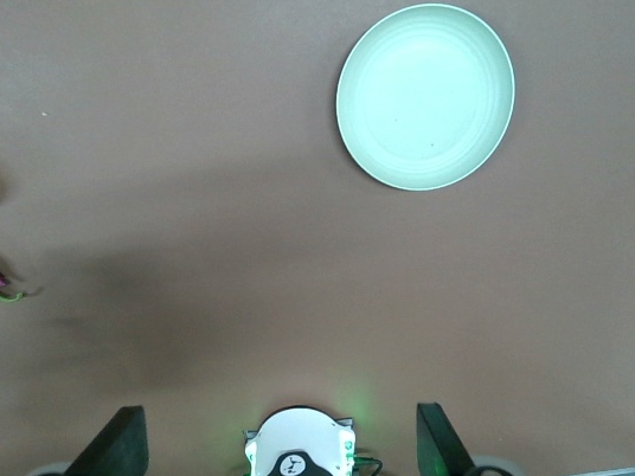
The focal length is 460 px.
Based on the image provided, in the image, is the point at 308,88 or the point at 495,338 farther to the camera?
the point at 495,338

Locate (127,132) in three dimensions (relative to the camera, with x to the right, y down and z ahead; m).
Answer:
(-0.249, -0.139, 0.597)

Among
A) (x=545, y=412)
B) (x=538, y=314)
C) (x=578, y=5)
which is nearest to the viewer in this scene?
(x=578, y=5)

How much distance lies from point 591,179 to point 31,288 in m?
0.818

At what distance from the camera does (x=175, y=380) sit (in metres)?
0.729

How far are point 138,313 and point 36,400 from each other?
0.818 ft

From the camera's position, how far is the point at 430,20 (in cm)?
55.2

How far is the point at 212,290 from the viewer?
677 millimetres

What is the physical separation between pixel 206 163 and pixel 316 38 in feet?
0.699

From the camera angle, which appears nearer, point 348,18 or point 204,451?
point 348,18

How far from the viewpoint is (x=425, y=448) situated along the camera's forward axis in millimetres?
134

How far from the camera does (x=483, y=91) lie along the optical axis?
0.582 meters

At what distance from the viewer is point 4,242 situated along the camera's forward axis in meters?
0.645

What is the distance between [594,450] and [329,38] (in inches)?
31.98

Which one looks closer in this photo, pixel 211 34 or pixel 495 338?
pixel 211 34

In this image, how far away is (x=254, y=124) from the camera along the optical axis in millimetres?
598

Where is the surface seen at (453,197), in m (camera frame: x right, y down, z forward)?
(0.187, -0.056, 0.636)

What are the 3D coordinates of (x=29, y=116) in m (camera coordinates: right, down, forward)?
(-0.374, -0.158, 0.588)

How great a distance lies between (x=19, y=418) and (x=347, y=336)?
56.5 cm

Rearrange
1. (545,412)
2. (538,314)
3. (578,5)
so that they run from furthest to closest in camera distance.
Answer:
(545,412) → (538,314) → (578,5)

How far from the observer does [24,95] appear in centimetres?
57.9

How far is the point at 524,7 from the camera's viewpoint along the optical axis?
0.557 meters

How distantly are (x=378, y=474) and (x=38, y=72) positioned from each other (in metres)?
0.811
